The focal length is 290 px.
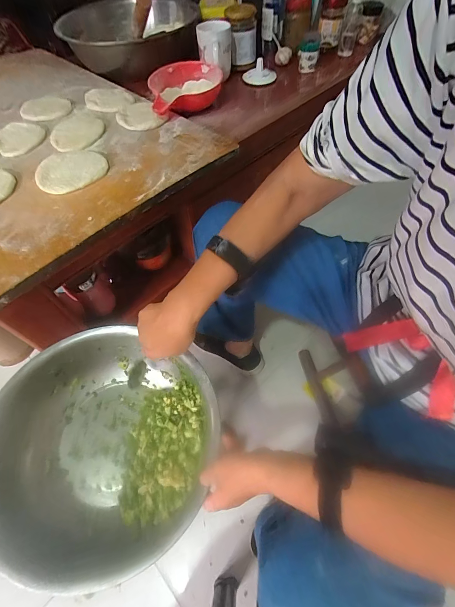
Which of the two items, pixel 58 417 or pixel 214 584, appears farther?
pixel 214 584

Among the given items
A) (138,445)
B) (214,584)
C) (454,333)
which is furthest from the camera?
(214,584)

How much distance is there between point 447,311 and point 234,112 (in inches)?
25.27

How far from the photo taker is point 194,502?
386mm

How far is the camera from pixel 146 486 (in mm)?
434

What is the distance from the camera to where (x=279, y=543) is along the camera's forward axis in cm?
29.9

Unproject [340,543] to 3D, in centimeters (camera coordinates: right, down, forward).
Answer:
(10.7, 22.7, 27.3)

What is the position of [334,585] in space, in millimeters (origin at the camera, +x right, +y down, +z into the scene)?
(94, 250, 255)

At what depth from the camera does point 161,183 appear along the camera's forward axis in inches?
19.47

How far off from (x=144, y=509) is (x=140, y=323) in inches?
10.94

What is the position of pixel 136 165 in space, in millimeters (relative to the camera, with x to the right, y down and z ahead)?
(-165, -250, 524)

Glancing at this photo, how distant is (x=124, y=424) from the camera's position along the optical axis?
0.510 m

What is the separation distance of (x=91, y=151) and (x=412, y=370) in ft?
2.089

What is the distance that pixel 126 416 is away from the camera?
1.701 feet

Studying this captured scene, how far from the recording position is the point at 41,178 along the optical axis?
50.2cm

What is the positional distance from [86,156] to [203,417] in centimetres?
50.9

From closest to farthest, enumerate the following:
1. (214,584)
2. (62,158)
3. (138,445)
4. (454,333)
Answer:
(454,333)
(138,445)
(62,158)
(214,584)

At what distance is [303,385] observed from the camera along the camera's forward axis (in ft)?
2.700

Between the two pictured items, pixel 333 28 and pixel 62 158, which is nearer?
pixel 62 158

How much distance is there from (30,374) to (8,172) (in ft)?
1.195

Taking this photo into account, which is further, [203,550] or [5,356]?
[5,356]

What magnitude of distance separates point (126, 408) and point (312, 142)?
505 millimetres

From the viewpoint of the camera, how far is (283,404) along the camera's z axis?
2.644ft
